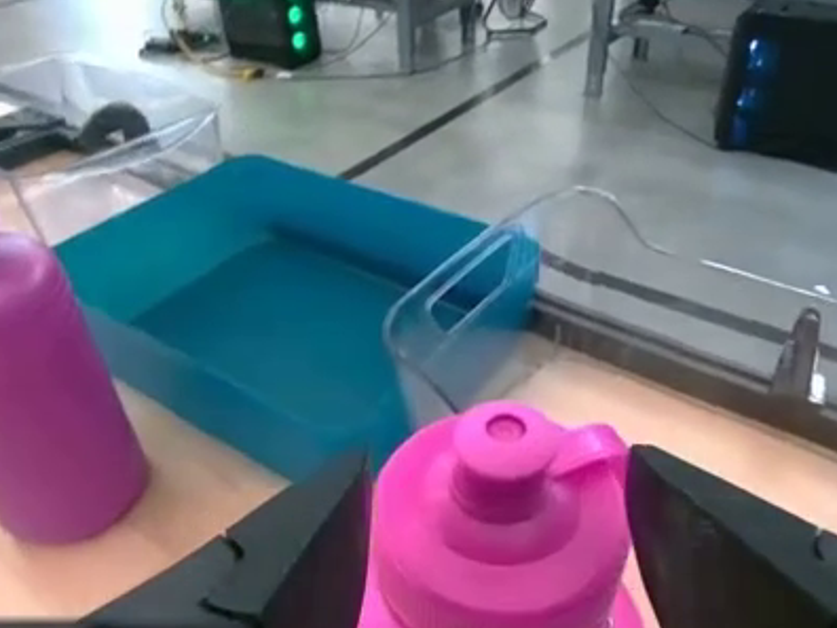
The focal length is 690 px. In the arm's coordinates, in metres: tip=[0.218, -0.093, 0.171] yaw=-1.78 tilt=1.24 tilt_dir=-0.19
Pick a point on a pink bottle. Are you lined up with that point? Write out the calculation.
Pink bottle: pixel (497, 563)
Going straight down, the gripper lands at: (509, 473)
Gap right in the image ≈ -0.002 m
Gap up in the image ≈ -0.008 m
Image right, in the arm's axes = (cos(yaw), sin(yaw)) = (cos(-1.78), sin(-1.78)) = (-0.208, -0.978)
Image up, in the arm's axes = (-sin(yaw), cos(yaw)) = (0.978, -0.208)
Move = gap right × image right + gap up × image up = -0.002 × (-0.208, -0.978) + (-0.008) × (0.978, -0.208) = (-0.007, 0.004) m
Target = tip + move = (0.218, -0.093) + (-0.007, 0.004) = (0.211, -0.089) m
Length of the move = √((-0.007)² + 0.004²) = 0.008 m
Lined up (within 0.02 m)? 0.008 < 0.02, so yes
